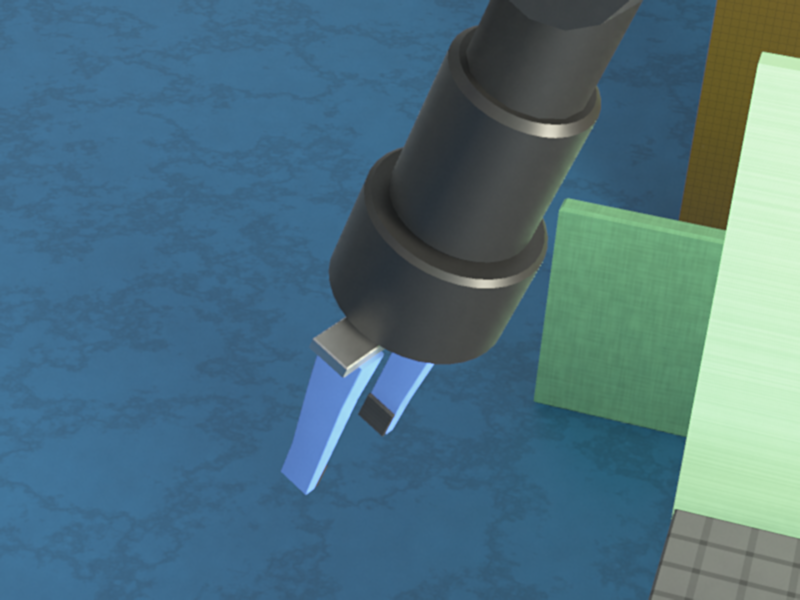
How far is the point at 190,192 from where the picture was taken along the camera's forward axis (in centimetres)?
282.8

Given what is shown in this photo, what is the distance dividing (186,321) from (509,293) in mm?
1882

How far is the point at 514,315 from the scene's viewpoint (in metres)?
2.583

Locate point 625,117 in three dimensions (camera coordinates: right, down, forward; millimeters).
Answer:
(400, -323, 3178)

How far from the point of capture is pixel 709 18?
11.821 ft

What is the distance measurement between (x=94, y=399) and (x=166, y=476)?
7.48 inches

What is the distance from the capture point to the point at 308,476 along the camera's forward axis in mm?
739

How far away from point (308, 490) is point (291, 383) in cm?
165.3

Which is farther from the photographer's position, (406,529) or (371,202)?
(406,529)

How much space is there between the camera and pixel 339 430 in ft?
2.346

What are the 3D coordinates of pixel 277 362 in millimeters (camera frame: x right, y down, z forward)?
(-166, 85, 2436)

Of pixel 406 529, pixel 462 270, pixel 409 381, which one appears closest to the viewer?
pixel 462 270

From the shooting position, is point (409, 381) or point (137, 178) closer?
point (409, 381)

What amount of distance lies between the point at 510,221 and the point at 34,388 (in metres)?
1.793

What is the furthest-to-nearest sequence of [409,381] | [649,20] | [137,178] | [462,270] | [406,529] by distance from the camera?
[649,20], [137,178], [406,529], [409,381], [462,270]

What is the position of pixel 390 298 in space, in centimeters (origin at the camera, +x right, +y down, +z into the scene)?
(-0.3, -0.1, 65.5)

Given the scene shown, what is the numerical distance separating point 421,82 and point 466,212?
2.640 metres

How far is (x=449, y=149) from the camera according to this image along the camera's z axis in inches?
24.27

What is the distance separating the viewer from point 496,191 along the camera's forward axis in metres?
0.619

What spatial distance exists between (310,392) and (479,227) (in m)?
0.113

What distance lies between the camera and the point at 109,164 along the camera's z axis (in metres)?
2.889

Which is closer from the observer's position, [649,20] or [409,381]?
[409,381]

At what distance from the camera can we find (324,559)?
2092mm
